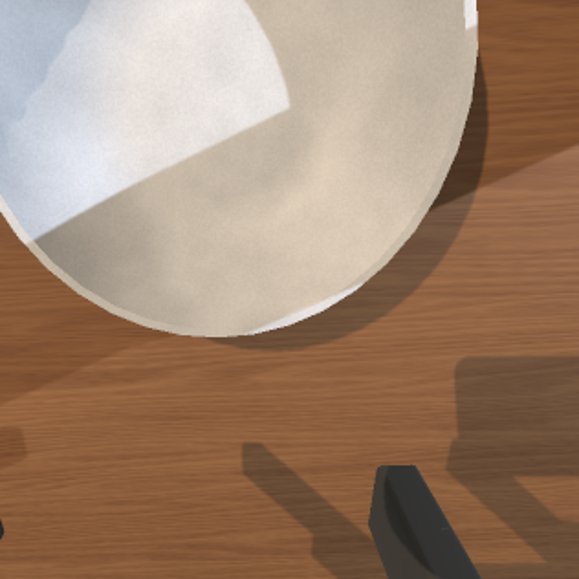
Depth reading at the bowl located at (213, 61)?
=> Approximately 0.155 metres.
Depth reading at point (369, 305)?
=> Approximately 0.197 metres.
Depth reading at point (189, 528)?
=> Approximately 0.228 metres.
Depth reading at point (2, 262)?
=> Approximately 0.169 metres.
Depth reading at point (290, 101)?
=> Approximately 0.163 metres.
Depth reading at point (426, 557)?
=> Approximately 0.074 metres.
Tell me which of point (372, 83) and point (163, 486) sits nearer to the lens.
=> Point (372, 83), I think.
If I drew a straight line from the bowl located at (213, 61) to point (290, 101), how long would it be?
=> Just about 0.028 metres.
